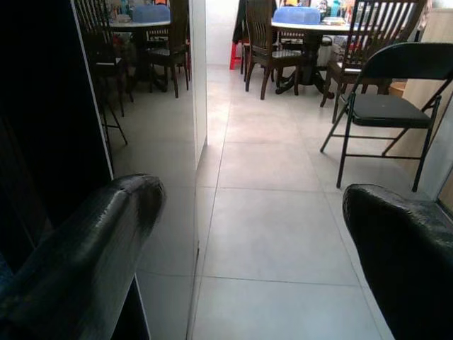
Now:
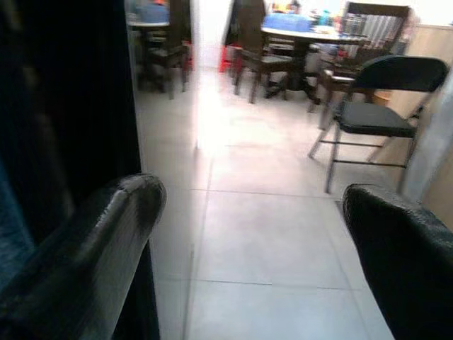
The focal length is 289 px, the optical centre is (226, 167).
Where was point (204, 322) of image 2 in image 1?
[209, 318]
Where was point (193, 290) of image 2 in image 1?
[199, 286]
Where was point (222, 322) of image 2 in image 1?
[227, 319]
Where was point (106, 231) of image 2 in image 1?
on the gripper
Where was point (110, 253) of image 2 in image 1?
on the gripper
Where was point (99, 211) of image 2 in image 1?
on the gripper
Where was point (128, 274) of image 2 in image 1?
on the gripper
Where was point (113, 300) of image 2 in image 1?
on the gripper
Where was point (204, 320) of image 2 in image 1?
[209, 316]
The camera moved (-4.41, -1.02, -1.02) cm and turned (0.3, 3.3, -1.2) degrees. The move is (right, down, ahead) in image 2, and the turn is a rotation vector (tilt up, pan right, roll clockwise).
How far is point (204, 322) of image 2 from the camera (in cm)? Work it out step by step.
Same point in image 1: (209, 318)
Lens distortion: small
Without the rotation = (209, 318) rotated by (-0.3, -3.3, 1.2) degrees = (189, 320)
Parallax in x = 189 - 204 = -15 px
Pixels from centre = 189 - 226 = -37 px
Depth = (focal length * move right - pixels from centre * move ahead) / parallax = (289 * (-4.41) - (-37) * (-1.02)) / (-15) = (-1274.49 - 37.74) / (-15) = -1312.23 / (-15) = 87.5 cm
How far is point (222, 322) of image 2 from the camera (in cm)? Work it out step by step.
Same point in image 1: (227, 319)
Lens distortion: small
Without the rotation = (227, 319) rotated by (-0.3, -3.3, 1.2) degrees = (207, 321)
Parallax in x = 207 - 222 = -15 px
Pixels from centre = 207 - 226 = -19 px
Depth = (focal length * move right - pixels from centre * move ahead) / parallax = (289 * (-4.41) - (-19) * (-1.02)) / (-15) = (-1274.49 - 19.38) / (-15) = -1293.87 / (-15) = 86.3 cm
